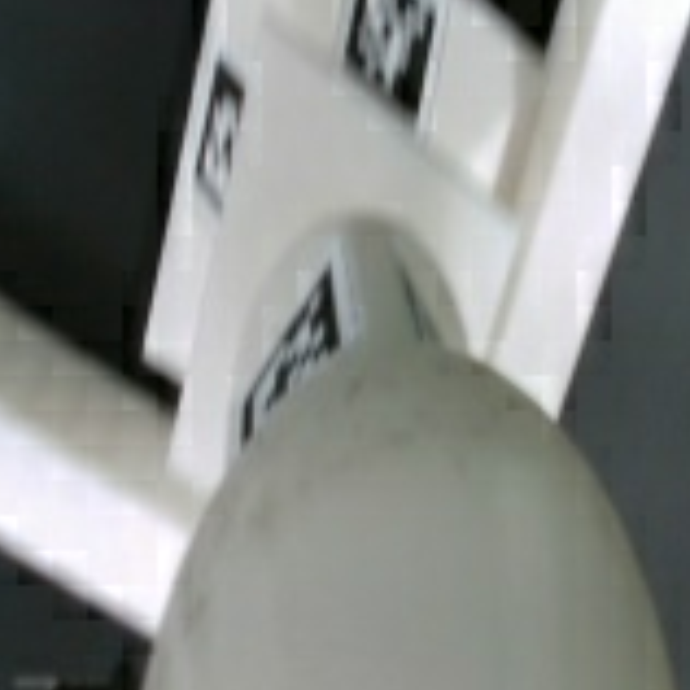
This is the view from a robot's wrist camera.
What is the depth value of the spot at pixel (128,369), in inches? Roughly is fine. That's 8 inches.
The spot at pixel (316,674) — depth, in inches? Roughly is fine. 3 inches, roughly.
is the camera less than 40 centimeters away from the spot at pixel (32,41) Yes
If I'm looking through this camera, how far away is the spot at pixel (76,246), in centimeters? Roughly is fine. The depth is 20 centimeters.
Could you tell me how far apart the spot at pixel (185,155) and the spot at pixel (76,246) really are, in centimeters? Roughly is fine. Around 4 centimeters.
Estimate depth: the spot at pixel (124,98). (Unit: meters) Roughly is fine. Maybe 0.19 meters.
